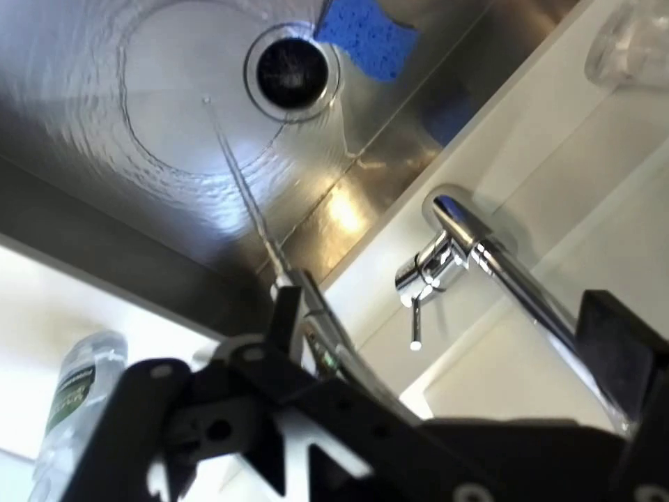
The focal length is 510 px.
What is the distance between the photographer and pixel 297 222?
72.0cm

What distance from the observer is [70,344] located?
0.534 meters

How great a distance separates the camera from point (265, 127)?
2.115ft

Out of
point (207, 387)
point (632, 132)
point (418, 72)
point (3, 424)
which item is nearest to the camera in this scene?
point (207, 387)

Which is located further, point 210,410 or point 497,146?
point 497,146

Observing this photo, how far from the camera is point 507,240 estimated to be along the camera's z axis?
0.549m

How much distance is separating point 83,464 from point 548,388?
0.451 m

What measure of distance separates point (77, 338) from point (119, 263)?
0.301ft

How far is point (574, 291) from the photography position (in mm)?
487

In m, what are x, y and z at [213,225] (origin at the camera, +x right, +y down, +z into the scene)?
(-0.162, -0.034, 0.689)

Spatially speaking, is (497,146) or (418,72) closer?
(497,146)

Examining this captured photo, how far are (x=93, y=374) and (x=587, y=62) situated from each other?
579 millimetres

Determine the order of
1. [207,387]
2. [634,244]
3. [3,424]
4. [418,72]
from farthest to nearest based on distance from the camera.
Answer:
[418,72] → [3,424] → [634,244] → [207,387]

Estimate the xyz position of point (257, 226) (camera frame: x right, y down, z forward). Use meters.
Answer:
(-0.104, -0.033, 0.693)

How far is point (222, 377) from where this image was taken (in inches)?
4.48

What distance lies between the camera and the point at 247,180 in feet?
2.208

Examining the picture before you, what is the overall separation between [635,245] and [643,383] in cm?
39.2

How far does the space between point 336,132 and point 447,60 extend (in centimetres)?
16.8

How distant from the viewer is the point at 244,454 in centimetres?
11.5

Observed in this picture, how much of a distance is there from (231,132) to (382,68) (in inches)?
7.92

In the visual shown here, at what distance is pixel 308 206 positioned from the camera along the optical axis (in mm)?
713

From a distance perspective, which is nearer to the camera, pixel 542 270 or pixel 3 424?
pixel 542 270

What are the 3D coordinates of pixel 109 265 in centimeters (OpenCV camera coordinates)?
(-24.4, 1.6, 56.1)
